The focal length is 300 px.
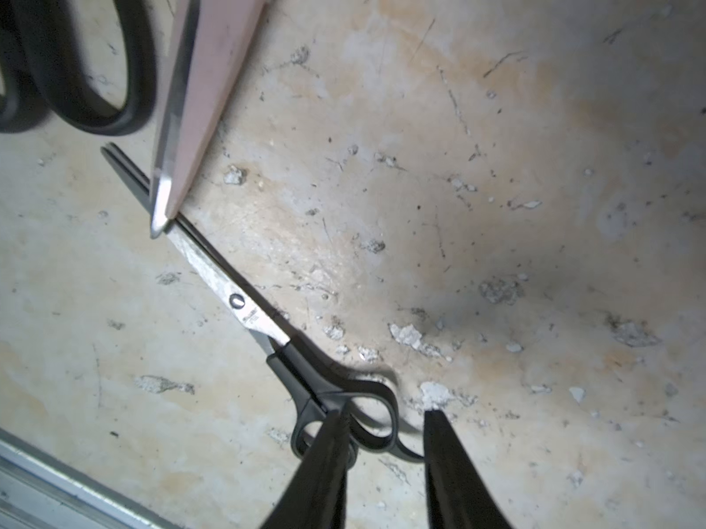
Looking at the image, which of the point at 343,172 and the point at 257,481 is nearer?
the point at 343,172

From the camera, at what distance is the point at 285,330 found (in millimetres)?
124

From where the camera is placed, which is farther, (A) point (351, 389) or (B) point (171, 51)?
(A) point (351, 389)

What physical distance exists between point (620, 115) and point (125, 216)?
0.568ft

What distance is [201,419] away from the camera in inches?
5.72

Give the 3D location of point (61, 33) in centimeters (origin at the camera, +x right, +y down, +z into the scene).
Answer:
(-9.2, -6.9, 10.2)

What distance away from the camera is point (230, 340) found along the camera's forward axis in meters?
0.13

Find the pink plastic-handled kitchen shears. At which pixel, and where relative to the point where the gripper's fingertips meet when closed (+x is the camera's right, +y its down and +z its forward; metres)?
(215, 68), offset (-0.051, -0.105, -0.002)

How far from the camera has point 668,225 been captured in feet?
0.30

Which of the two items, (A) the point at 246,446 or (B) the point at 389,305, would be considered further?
(A) the point at 246,446

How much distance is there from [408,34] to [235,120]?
0.199ft

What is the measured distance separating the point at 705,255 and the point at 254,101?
0.16 metres

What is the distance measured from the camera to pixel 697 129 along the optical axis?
8.2 centimetres

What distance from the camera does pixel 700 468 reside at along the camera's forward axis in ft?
0.39

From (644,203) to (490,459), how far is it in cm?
11.5

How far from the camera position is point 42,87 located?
0.333 ft

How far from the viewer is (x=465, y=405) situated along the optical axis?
0.12 m

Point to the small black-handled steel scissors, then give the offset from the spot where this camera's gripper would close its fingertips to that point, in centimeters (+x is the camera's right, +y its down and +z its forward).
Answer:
[238, 293], offset (-5.3, -3.8, 2.3)

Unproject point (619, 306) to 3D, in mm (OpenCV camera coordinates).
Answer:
(99, 15, 102)
